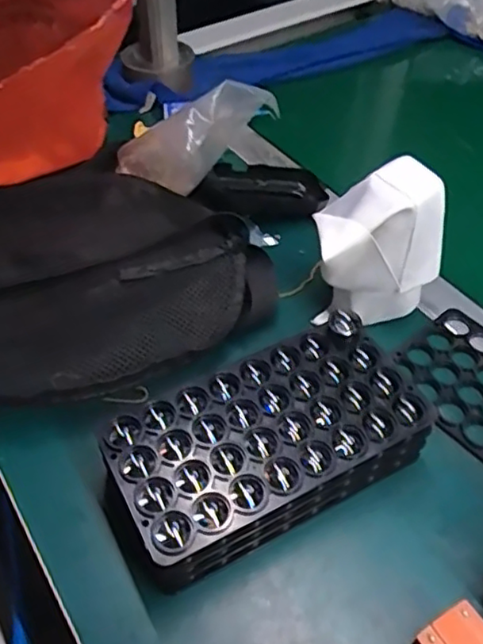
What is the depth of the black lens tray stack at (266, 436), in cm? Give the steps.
Opposite edges: (114, 534), (409, 378)
Real span: about 21.4 cm
Span in the image = sqrt((409 - 114)^2 + (534 - 378)^2) = 334 px
Focal length: about 610 px
Distance = focal length * real span / span in the image = 610 * 21.4 / 334 = 39.1 cm
